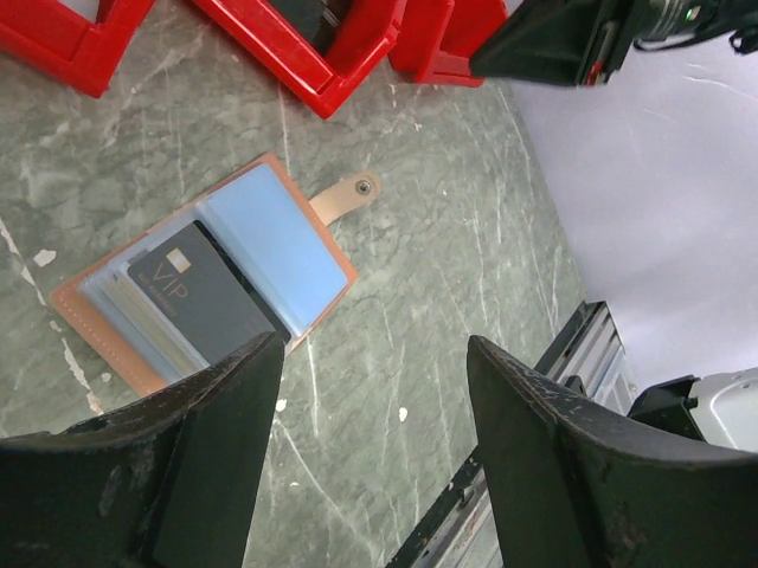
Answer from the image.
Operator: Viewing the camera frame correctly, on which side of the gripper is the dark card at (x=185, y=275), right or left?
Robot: left
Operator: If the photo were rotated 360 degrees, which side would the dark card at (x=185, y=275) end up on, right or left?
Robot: left
